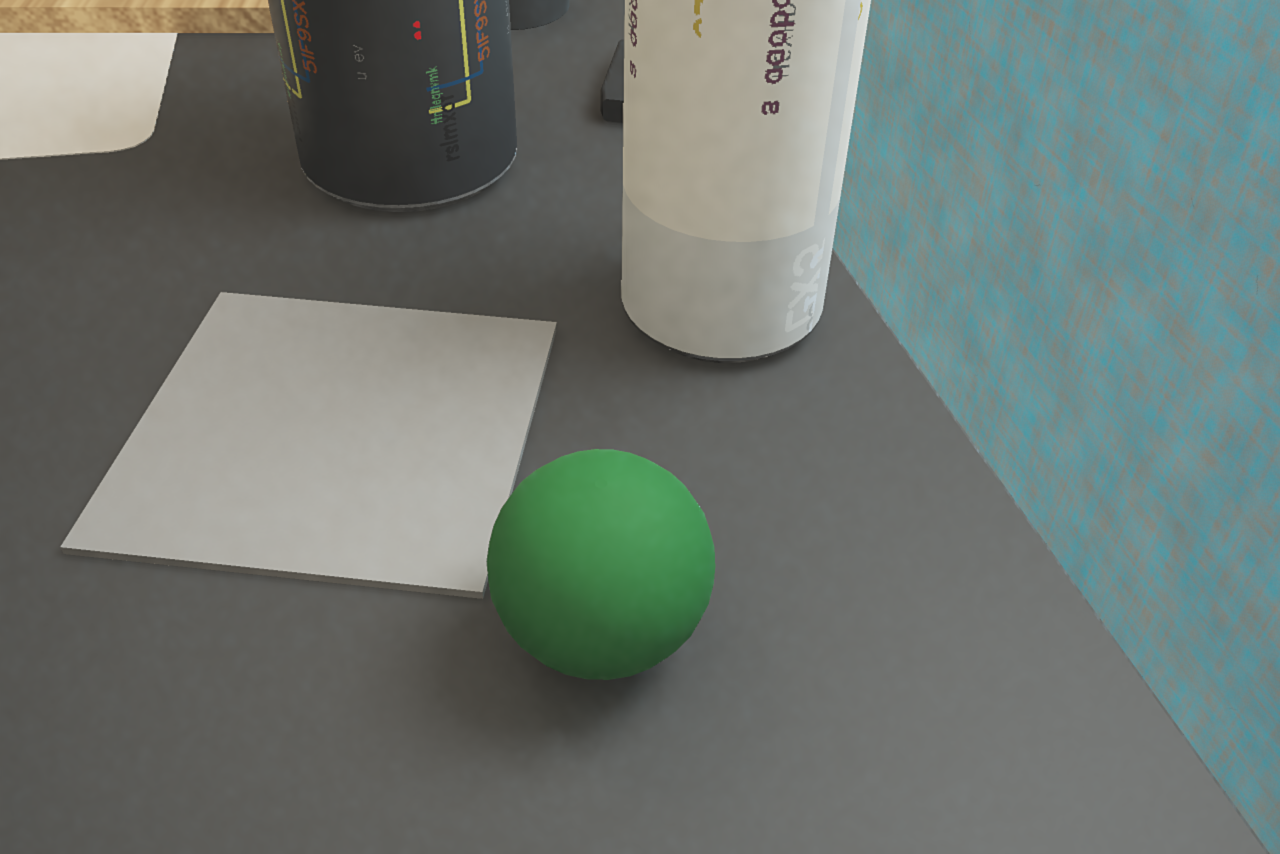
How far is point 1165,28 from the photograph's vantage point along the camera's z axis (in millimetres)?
696

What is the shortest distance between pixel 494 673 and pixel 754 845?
0.059 metres

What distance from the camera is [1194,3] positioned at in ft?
2.198

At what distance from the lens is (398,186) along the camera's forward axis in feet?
1.108

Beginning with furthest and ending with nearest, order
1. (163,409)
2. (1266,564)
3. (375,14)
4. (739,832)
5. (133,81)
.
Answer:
(1266,564)
(133,81)
(375,14)
(163,409)
(739,832)

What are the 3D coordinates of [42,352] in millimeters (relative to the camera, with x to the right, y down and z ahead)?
(-150, -19, 299)

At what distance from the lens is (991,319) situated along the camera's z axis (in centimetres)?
94.2

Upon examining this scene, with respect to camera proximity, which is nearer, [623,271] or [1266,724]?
[623,271]

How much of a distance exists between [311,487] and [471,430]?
0.038 m

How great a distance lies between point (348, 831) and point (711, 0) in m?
0.169

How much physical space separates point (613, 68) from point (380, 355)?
0.151 meters

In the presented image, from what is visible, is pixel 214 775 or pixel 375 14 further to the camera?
pixel 375 14

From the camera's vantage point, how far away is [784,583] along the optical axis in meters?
0.249

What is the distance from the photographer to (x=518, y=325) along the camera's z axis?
0.307 meters

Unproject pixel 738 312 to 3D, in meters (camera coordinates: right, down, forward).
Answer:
(0.024, -0.027, 0.285)

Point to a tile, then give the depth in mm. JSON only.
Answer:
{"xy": [327, 446], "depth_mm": 273}

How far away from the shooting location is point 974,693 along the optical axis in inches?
9.05

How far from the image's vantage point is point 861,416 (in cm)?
28.7
